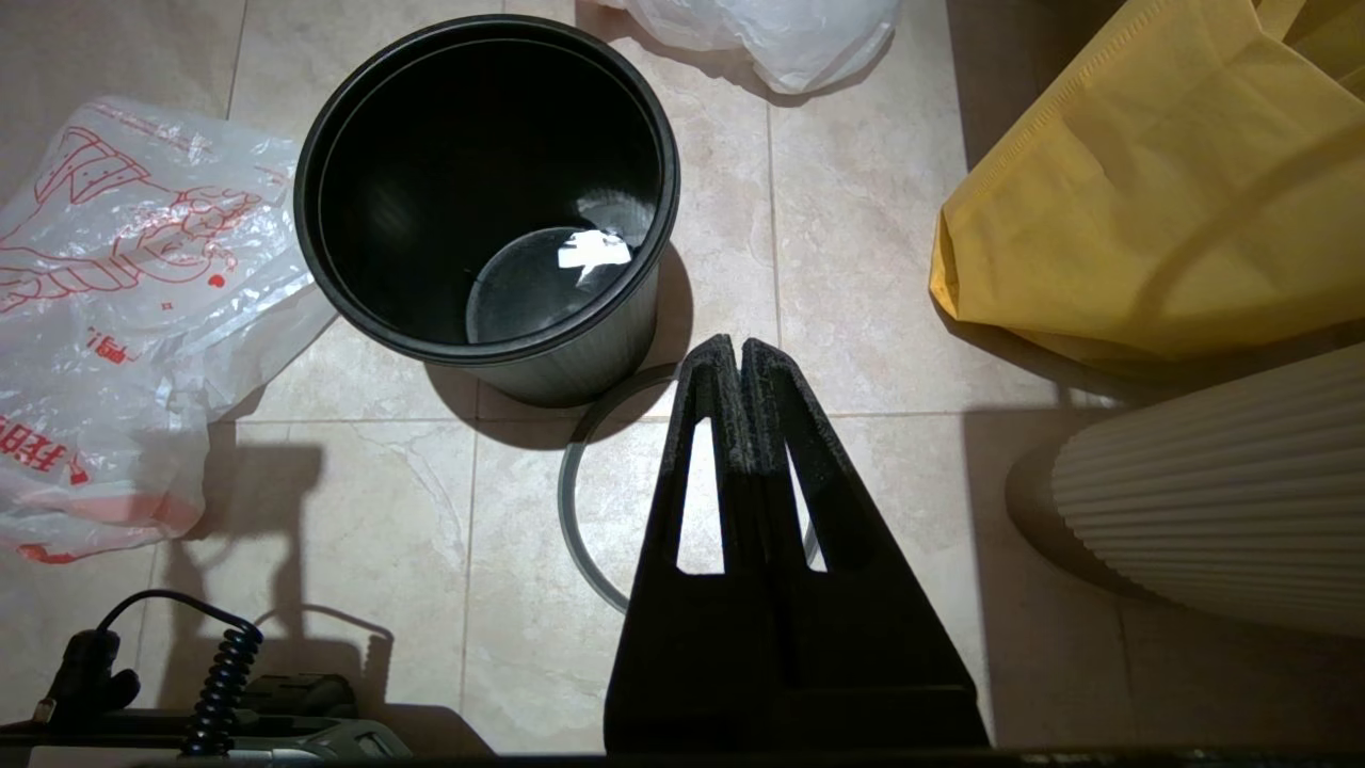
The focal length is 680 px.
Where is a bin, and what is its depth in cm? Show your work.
Pixel: (352, 128)
Edge pixels: (313, 122), (660, 259)
Size in the image = √((660 - 313)² + (259 - 122)²) = 373 px
True size ≈ 26.2 cm
Distance = focal length × true size / size in the image = 680 × 26.2 / 373 = 47.8 cm
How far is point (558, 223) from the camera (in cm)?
70.9
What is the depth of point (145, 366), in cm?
64.9
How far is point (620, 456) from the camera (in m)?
0.67
